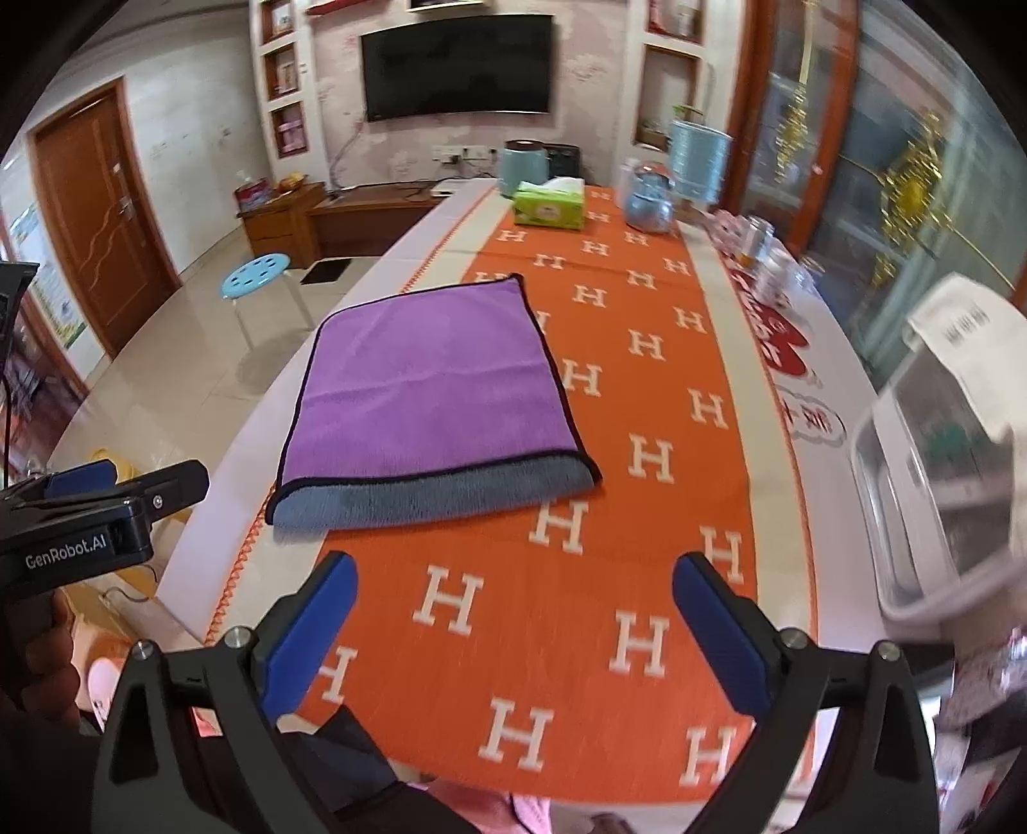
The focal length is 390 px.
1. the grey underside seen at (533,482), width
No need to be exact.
4 centimetres
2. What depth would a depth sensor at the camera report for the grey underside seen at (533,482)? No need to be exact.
33 centimetres
